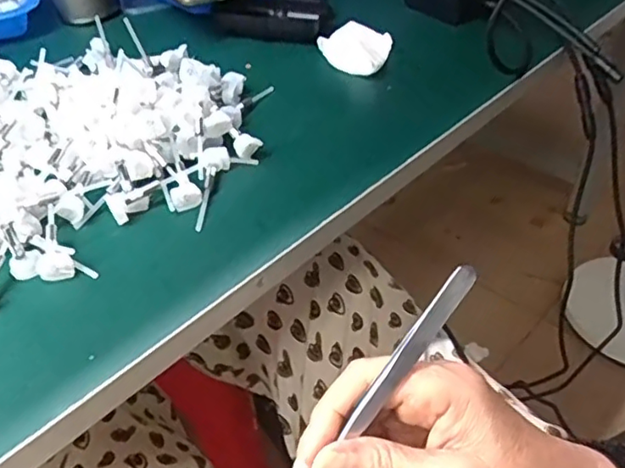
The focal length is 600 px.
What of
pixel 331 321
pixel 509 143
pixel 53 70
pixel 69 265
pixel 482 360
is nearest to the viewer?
pixel 69 265

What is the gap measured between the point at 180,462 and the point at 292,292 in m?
0.170

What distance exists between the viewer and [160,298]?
33.2 centimetres

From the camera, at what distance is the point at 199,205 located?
0.384 m

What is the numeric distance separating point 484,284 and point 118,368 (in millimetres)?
1028

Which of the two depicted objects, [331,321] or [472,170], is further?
[472,170]

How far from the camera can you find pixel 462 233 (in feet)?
4.327

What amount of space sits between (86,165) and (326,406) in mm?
241

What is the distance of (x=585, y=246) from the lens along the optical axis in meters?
1.363

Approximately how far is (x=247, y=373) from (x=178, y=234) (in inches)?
10.50

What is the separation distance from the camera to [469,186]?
54.22 inches

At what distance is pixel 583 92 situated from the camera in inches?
20.42

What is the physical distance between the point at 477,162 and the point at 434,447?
118.0 cm

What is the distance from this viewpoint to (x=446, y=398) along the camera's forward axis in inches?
9.97

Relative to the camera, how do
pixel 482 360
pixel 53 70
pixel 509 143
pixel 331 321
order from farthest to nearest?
pixel 509 143 → pixel 482 360 → pixel 331 321 → pixel 53 70

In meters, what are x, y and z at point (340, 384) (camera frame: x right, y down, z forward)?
(0.012, 0.065, 0.261)

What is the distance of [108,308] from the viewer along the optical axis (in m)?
0.326

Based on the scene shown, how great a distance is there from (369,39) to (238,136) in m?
0.180

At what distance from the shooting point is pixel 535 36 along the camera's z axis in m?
0.509

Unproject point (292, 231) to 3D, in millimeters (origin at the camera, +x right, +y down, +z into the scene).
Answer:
(-13, -2, 371)

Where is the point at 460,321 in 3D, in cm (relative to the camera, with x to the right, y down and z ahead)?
(29.0, 17.2, 117.9)

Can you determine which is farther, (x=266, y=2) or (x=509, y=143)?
(x=509, y=143)

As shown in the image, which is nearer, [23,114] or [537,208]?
[23,114]
